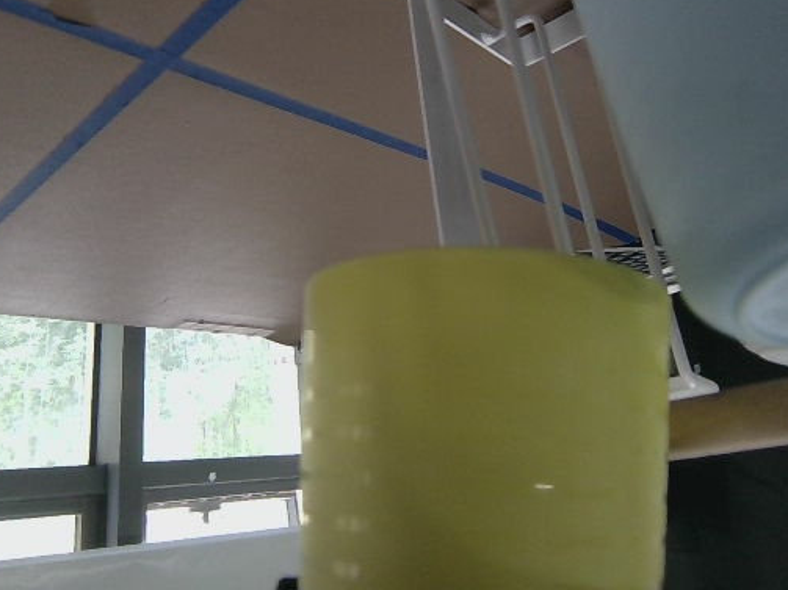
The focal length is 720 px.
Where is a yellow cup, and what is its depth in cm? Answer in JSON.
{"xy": [486, 393], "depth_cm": 10.3}
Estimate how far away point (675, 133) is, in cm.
9.7
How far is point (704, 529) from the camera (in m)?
0.601
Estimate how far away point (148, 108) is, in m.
0.330
